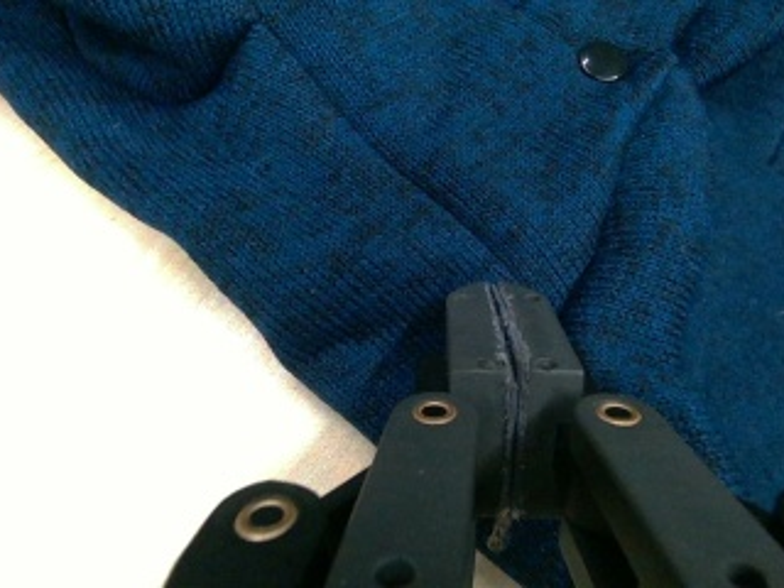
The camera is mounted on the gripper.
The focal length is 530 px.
Give me the width of the dark snap @ [601, 60], please. Use centimetres. Leave out the unit. Answer: 1.3
I'd like the distance from the camera to the knit @ [721, 246]. Use centimetres. Leave out the unit. Answer: 11.8
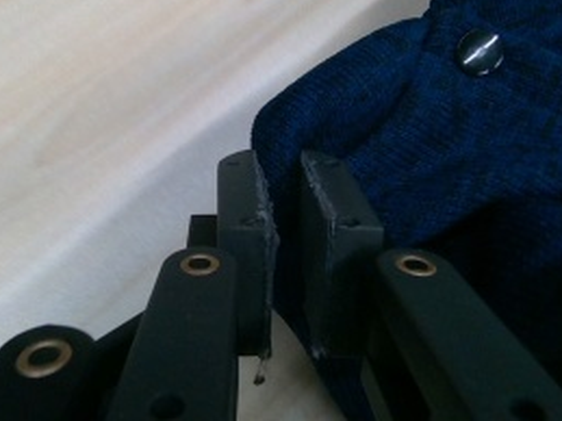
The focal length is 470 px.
Give me the width of the small metal snap @ [478, 53], please. Use centimetres. Leave out the unit. Answer: 1.2
I'd like the distance from the camera to the small metal snap @ [478, 53]. Use centimetres. Leave out the unit. Answer: 11.4
